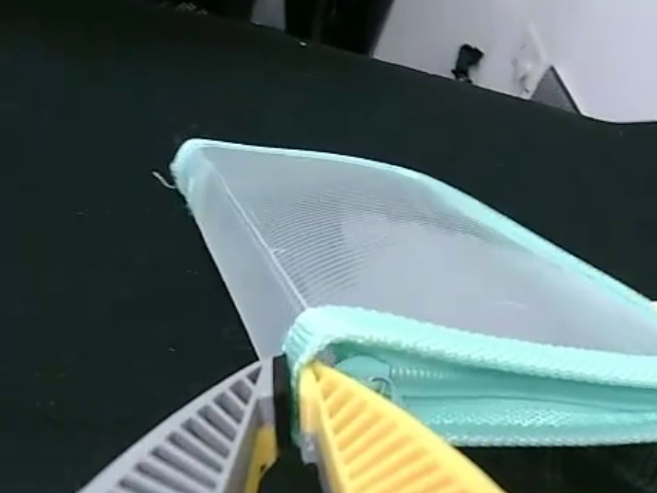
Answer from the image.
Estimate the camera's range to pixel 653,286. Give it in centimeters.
36.0 centimeters.
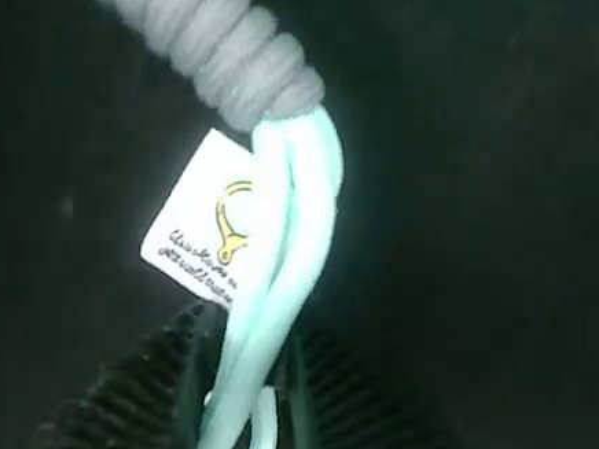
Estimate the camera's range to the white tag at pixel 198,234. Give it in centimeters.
13.4 centimeters.
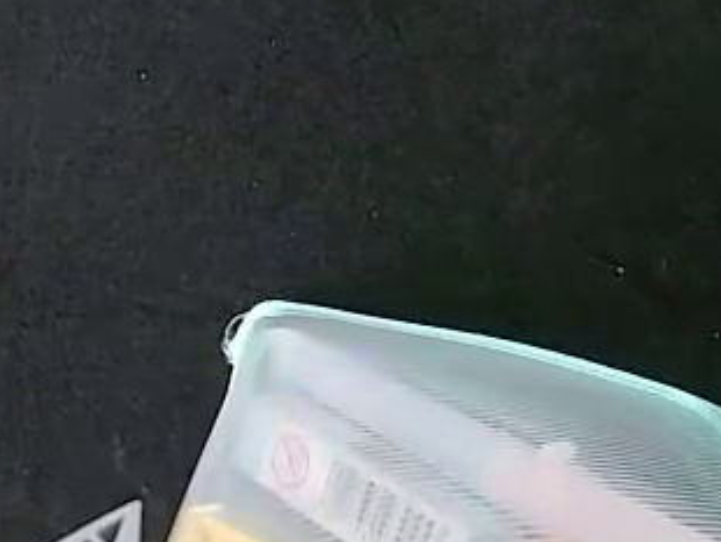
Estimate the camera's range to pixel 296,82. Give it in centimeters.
22.5 centimeters.
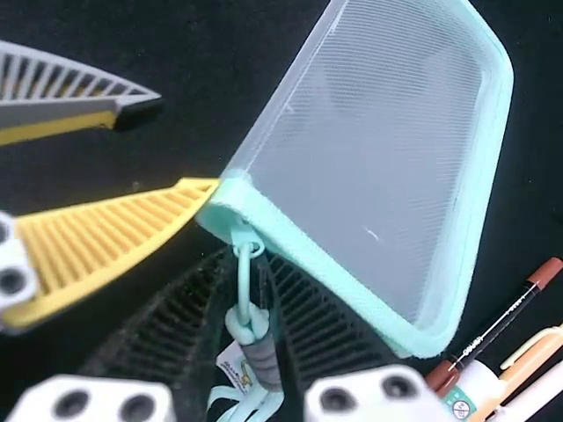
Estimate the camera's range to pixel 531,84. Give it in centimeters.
26.9 centimeters.
